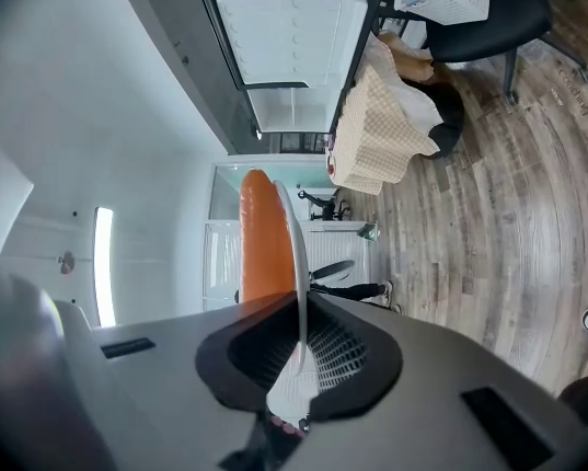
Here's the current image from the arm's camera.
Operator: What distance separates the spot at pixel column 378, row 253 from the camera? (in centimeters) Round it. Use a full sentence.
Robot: In camera coordinates, the spot at pixel column 378, row 253 has a depth of 168 centimeters.
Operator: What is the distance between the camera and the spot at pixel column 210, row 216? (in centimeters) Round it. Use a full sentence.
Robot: The estimated depth of the spot at pixel column 210, row 216 from the camera is 213 centimeters.
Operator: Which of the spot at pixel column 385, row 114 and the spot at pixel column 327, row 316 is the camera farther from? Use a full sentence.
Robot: Of the two, the spot at pixel column 385, row 114 and the spot at pixel column 327, row 316, the farther is the spot at pixel column 385, row 114.
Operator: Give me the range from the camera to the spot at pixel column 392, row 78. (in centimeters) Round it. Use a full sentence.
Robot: From the look of it, the spot at pixel column 392, row 78 is 32 centimeters from the camera.
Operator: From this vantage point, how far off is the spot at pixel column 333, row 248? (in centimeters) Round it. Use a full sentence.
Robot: The estimated depth of the spot at pixel column 333, row 248 from the camera is 198 centimeters.
